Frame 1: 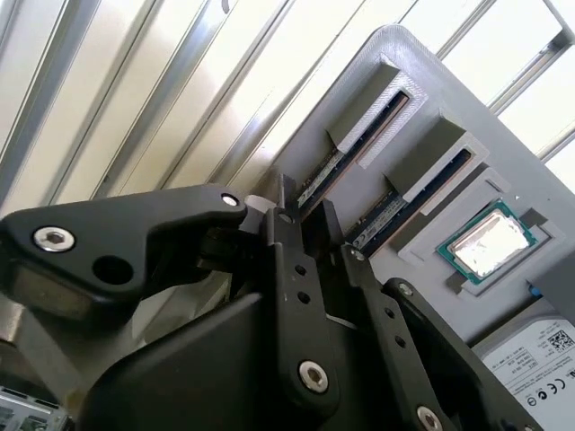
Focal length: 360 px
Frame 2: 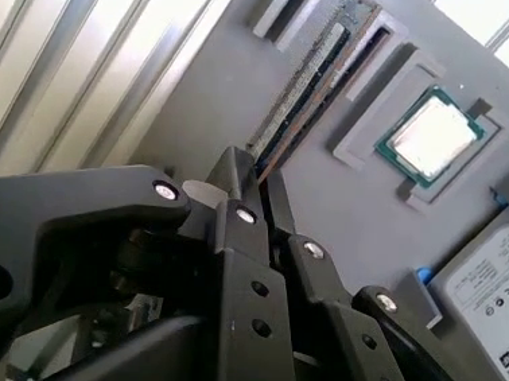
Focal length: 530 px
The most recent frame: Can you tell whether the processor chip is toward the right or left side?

right

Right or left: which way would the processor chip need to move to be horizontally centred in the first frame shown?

left

